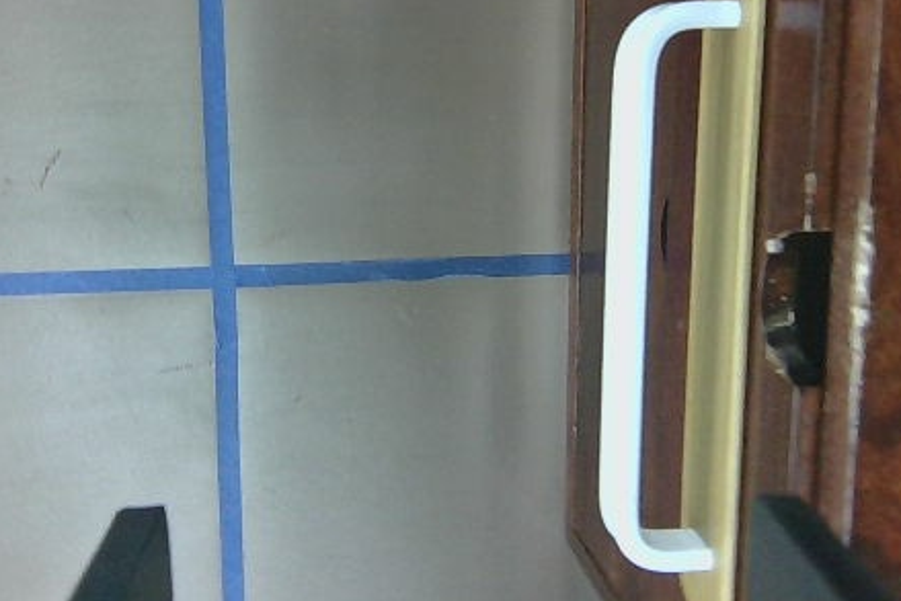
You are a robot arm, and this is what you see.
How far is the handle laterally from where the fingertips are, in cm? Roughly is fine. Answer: 7 cm to the right or so.
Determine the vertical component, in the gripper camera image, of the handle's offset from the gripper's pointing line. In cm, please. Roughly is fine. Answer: 6 cm down relative to the gripper axis.
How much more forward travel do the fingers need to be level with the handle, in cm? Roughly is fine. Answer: Estimated 11 cm.
